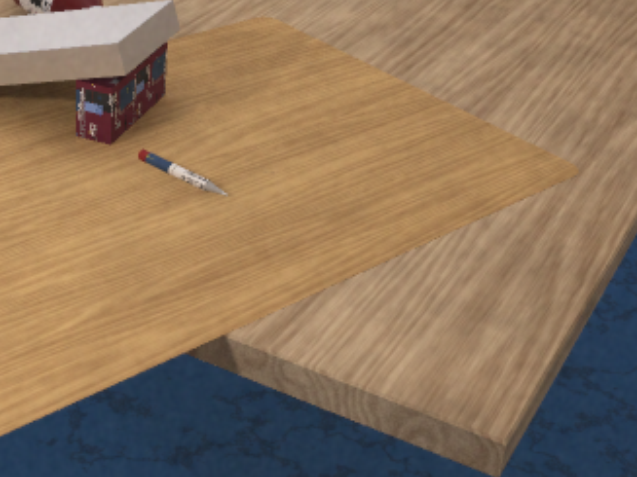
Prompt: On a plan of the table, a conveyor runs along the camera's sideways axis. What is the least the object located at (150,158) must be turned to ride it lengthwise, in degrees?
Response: approximately 37 deg

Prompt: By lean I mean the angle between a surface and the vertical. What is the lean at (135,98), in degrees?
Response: approximately 0 deg

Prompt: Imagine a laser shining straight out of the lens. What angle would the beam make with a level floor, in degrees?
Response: approximately 31 deg

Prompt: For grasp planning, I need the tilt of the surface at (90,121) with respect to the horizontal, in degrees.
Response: approximately 90 deg

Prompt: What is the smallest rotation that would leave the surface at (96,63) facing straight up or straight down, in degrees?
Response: approximately 90 deg

